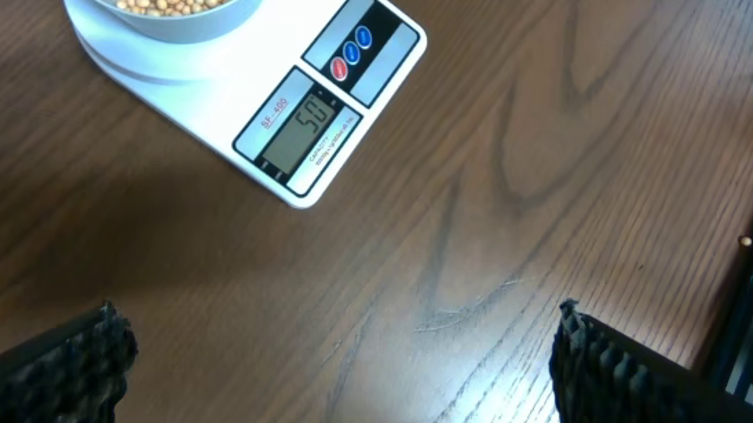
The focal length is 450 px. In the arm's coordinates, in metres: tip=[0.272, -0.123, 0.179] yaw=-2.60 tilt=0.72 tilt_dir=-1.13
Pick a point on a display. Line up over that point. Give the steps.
Display: at (310, 119)
Going straight down, the gripper lands at: (319, 312)
Gap right in the picture: about -0.009 m
Gap up in the picture: about 0.117 m
Picture right, in the arm's axes = (cos(yaw), sin(yaw)) = (cos(-2.60), sin(-2.60)) = (-0.857, -0.516)
Picture up, in the arm's axes = (-sin(yaw), cos(yaw)) = (0.516, -0.857)
Move = gap right * picture right + gap up * picture up = -0.009 * (-0.857, -0.516) + 0.117 * (0.516, -0.857) = (0.068, -0.096) m
Goal = tip + move = (0.272, -0.123) + (0.068, -0.096) = (0.340, -0.219) m
Length of the move = sqrt(0.068^2 + (-0.096)^2) = 0.118 m
Lined up to begin with (within 0.02 m)? 0.118 >= 0.02, so no
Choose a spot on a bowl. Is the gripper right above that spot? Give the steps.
Bowl: at (160, 28)
Going straight down, the gripper lands at: (319, 312)
Gap right in the picture: about -0.087 m
Gap up in the picture: about 0.141 m
Picture right, in the arm's axes = (cos(yaw), sin(yaw)) = (cos(-2.60), sin(-2.60)) = (-0.857, -0.516)
Picture up, in the arm's axes = (-sin(yaw), cos(yaw)) = (0.516, -0.857)
Move = gap right * picture right + gap up * picture up = -0.087 * (-0.857, -0.516) + 0.141 * (0.516, -0.857) = (0.147, -0.076) m
Goal = tip + move = (0.272, -0.123) + (0.147, -0.076) = (0.419, -0.199) m
Length of the move = sqrt(0.147^2 + (-0.076)^2) = 0.165 m
Lined up (within 0.02 m)? 0.165 >= 0.02, so no
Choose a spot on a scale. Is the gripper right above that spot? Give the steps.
Scale: at (277, 90)
Going straight down, the gripper lands at: (319, 312)
Gap right in the picture: about -0.030 m
Gap up in the picture: about 0.134 m
Picture right, in the arm's axes = (cos(yaw), sin(yaw)) = (cos(-2.60), sin(-2.60)) = (-0.857, -0.516)
Picture up, in the arm's axes = (-sin(yaw), cos(yaw)) = (0.516, -0.857)
Move = gap right * picture right + gap up * picture up = -0.030 * (-0.857, -0.516) + 0.134 * (0.516, -0.857) = (0.095, -0.099) m
Goal = tip + move = (0.272, -0.123) + (0.095, -0.099) = (0.367, -0.222) m
Length of the move = sqrt(0.095^2 + (-0.099)^2) = 0.137 m
Lined up (within 0.02 m)? 0.137 >= 0.02, so no
